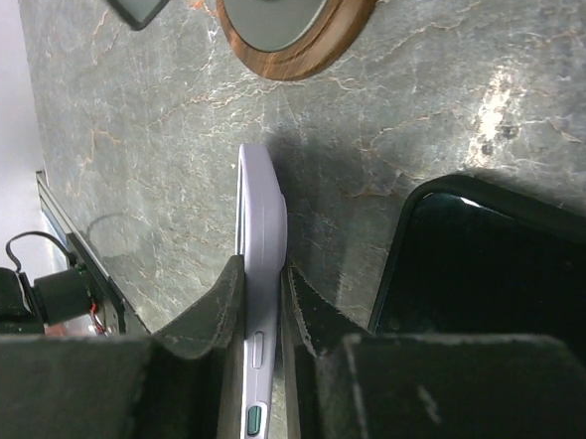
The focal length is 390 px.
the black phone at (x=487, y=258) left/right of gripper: Right.
